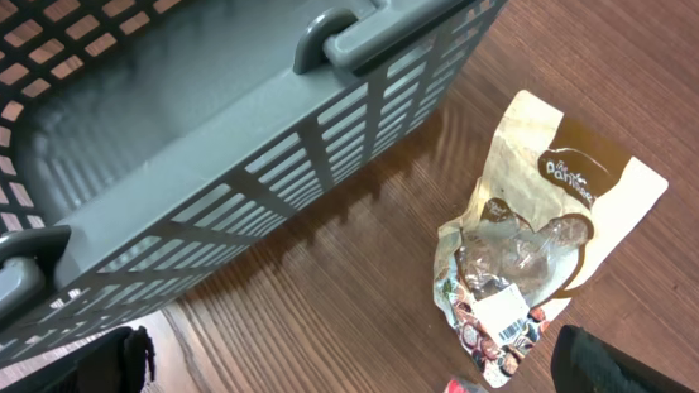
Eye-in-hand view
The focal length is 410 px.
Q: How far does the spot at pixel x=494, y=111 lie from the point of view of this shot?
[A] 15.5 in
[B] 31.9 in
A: [A] 15.5 in
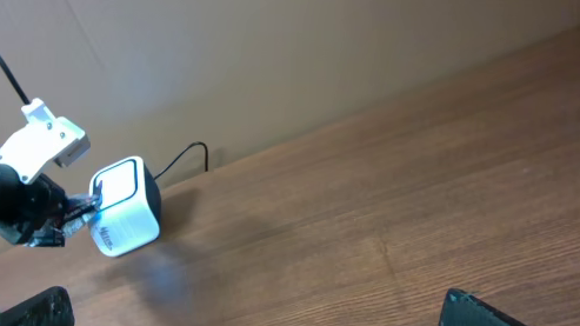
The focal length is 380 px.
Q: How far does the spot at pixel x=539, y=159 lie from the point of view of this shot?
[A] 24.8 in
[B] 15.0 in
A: [B] 15.0 in
